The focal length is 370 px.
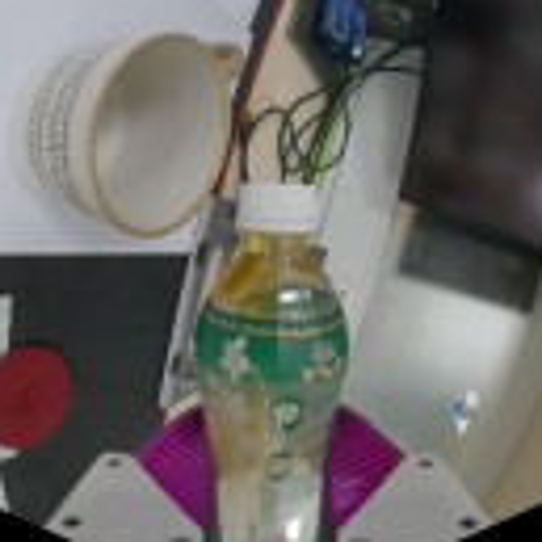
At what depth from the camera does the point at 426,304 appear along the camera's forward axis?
51.0 cm

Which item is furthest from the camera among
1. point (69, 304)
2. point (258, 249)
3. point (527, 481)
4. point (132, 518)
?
point (527, 481)

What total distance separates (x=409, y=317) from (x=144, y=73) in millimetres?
481

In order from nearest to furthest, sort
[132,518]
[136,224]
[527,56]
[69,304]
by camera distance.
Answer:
[132,518]
[136,224]
[69,304]
[527,56]

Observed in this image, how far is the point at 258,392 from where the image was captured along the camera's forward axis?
104 millimetres

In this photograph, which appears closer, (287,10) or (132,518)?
(132,518)

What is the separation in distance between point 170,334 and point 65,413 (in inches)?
5.20

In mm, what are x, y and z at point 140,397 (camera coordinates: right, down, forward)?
(-126, 124, 329)

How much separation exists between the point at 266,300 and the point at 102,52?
0.351ft

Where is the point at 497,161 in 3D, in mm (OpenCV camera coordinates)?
(282, -132, 377)

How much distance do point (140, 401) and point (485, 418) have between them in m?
0.495

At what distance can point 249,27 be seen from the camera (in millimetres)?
288

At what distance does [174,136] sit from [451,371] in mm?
504

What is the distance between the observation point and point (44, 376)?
20.9 centimetres

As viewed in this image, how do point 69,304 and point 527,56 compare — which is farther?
point 527,56

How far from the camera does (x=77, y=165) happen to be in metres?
0.109

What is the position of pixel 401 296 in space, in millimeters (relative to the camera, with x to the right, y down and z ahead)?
(194, 39, 525)

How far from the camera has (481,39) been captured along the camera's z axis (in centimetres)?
33.2

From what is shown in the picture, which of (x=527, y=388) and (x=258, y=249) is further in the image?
(x=527, y=388)

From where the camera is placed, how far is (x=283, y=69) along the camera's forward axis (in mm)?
379

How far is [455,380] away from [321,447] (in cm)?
46.9

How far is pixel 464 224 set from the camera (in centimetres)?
48.5

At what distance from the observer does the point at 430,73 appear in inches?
15.07
